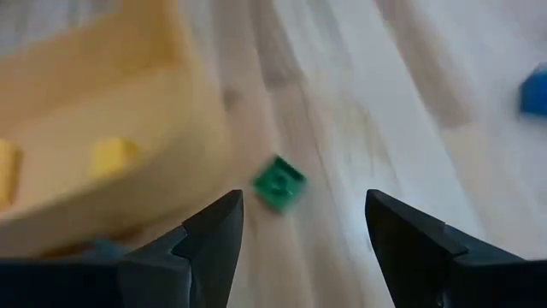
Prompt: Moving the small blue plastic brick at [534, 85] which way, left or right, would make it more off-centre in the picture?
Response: right

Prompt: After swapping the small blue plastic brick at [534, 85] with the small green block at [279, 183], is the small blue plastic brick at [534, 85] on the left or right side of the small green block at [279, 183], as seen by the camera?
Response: left

